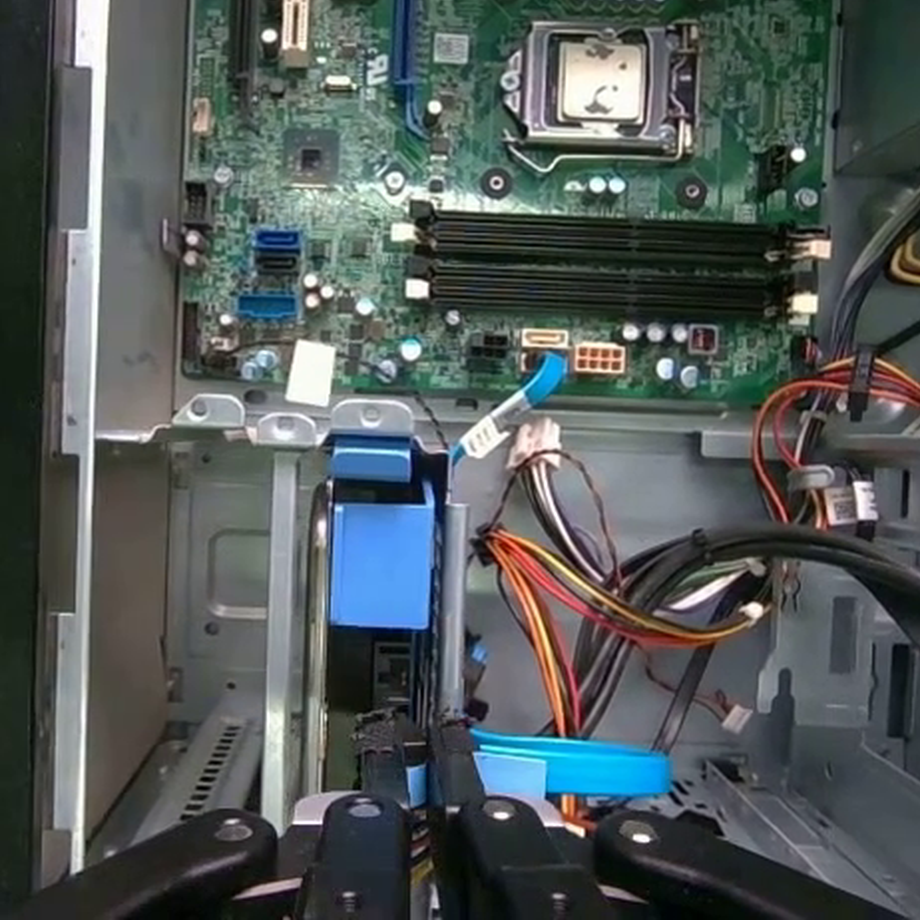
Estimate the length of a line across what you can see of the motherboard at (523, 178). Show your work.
True size ≈ 24.9 cm
Edge pixels: (184, 169), (823, 186)
Size in pixels = sqrt((823 - 184)^2 + (186 - 169)^2) = 639 px
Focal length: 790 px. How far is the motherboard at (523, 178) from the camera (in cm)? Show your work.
Depth = focal length * true size / size in pixels = 790 * 24.9 / 639 = 30.8 cm
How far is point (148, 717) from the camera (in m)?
0.28
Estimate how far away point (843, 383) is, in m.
0.27
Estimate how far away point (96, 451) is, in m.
0.16
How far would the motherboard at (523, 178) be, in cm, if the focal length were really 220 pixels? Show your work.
Depth = focal length * true size / size in pixels = 220 * 24.9 / 639 = 8.6 cm
